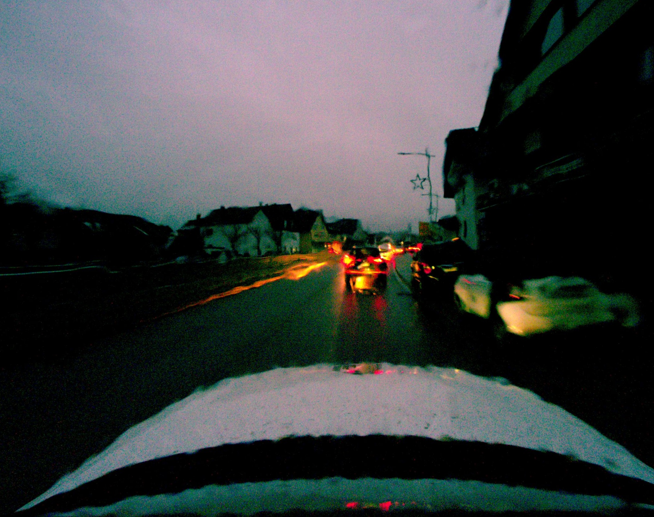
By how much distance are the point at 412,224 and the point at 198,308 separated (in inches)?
1172

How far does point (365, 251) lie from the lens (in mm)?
12727

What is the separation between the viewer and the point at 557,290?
3.81m

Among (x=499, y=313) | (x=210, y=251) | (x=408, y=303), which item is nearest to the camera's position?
(x=499, y=313)

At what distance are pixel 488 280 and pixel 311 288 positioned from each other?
8271mm

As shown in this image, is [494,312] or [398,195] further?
[398,195]

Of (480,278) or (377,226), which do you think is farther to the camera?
(377,226)

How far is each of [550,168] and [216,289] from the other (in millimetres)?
11354

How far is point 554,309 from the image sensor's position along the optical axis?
12.7 ft

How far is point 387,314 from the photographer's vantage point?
7.14 metres

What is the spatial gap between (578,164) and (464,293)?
4.48 meters

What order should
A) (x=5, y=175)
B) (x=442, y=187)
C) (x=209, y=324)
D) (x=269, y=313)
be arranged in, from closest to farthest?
(x=209, y=324) → (x=269, y=313) → (x=5, y=175) → (x=442, y=187)

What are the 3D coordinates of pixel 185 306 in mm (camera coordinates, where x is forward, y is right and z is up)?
(8810, -3822, -1284)

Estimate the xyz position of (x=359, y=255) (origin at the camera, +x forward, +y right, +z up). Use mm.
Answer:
(12749, 1387, 145)

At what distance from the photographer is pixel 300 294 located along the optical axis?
10.8 metres

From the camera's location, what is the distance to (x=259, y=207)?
59332mm

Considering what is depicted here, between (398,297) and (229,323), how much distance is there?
500 centimetres

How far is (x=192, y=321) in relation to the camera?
6.96 metres

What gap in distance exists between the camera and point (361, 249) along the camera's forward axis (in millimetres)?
12819

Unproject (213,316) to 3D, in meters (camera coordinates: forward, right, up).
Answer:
(7.58, -2.66, -1.34)

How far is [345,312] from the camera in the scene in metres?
7.55

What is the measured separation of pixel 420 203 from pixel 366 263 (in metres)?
24.2

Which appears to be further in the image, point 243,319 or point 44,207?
point 44,207
